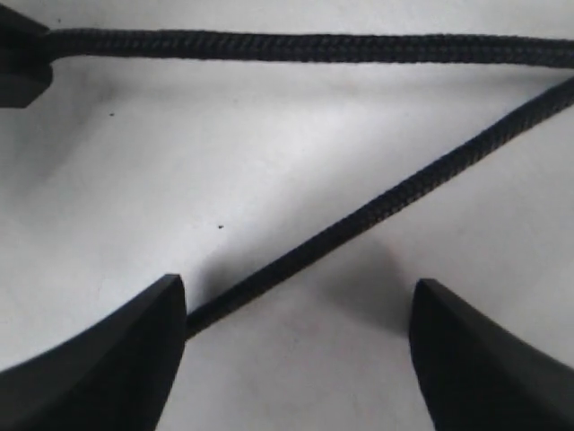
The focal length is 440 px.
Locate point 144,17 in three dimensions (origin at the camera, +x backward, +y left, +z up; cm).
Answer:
(-13.7, 4.3, 5.5)

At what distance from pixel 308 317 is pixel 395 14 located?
0.09m

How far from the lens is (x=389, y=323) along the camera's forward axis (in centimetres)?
12.9

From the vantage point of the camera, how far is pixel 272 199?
0.437 ft

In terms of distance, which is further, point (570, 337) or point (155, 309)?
point (570, 337)

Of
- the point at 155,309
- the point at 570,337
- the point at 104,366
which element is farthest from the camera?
the point at 570,337

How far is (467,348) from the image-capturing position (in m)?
0.09

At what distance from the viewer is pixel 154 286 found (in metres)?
0.11

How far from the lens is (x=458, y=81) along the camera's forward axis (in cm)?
12.4

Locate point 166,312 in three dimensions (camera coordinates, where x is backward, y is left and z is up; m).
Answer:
(-0.100, 0.027, -0.026)

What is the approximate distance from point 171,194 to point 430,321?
83 mm

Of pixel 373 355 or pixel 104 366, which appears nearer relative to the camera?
pixel 104 366

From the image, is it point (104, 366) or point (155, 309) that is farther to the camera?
point (155, 309)

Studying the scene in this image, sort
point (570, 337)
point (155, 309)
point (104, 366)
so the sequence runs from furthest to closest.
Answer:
point (570, 337)
point (155, 309)
point (104, 366)

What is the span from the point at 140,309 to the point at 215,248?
0.04m

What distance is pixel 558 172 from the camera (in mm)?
121

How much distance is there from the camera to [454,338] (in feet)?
0.30

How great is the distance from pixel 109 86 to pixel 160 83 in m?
0.02

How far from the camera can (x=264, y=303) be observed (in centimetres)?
13.5

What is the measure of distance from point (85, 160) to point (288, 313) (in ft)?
0.26

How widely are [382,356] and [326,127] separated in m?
0.07

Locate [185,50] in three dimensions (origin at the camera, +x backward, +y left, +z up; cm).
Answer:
(-10.1, 2.3, 3.4)

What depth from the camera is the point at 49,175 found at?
14.3 cm
